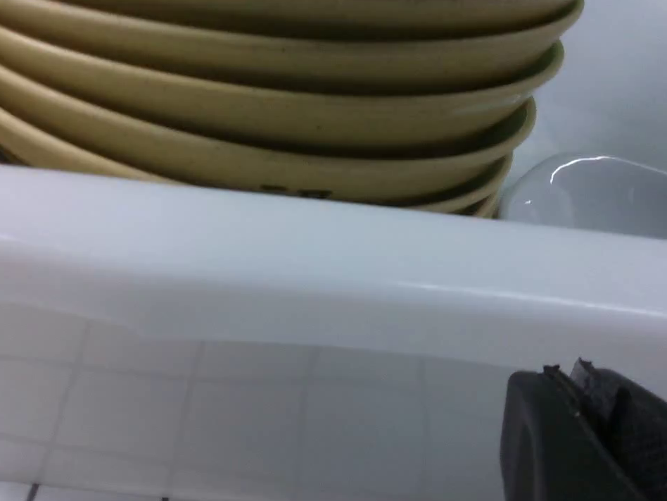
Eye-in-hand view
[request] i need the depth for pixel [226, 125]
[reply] Approx. 16.5 centimetres
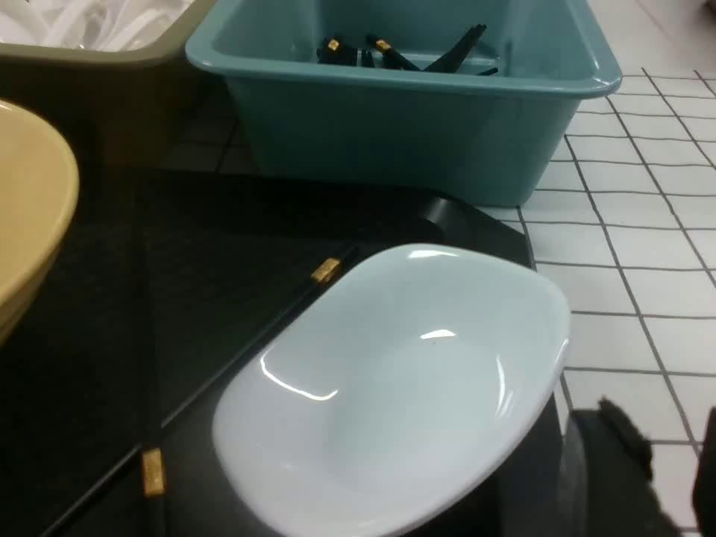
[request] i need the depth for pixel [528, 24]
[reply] Approx. 54.0 centimetres
